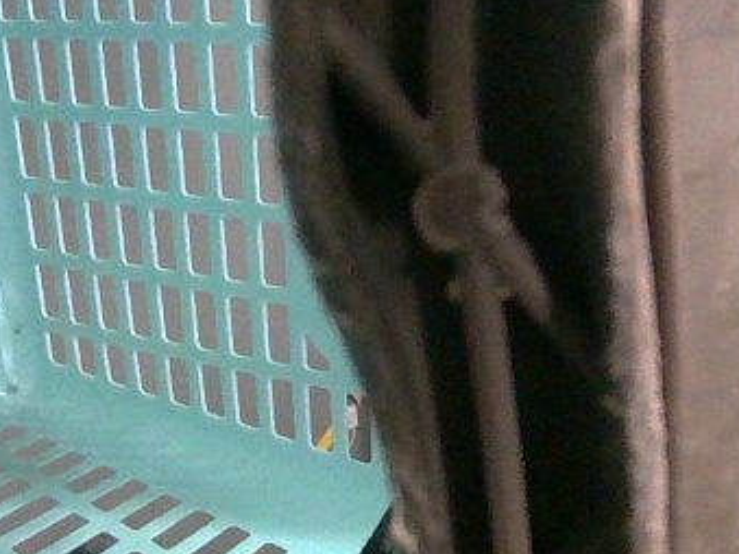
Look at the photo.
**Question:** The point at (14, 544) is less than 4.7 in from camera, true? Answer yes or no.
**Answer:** No

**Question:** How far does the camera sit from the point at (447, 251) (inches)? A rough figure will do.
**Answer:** 3 in

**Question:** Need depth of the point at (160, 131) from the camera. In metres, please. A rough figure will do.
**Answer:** 0.30 m

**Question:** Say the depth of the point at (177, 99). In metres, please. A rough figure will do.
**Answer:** 0.29 m

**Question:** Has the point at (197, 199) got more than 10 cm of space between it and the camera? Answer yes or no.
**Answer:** Yes

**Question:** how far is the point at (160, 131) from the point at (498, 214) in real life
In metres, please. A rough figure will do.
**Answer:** 0.24 m

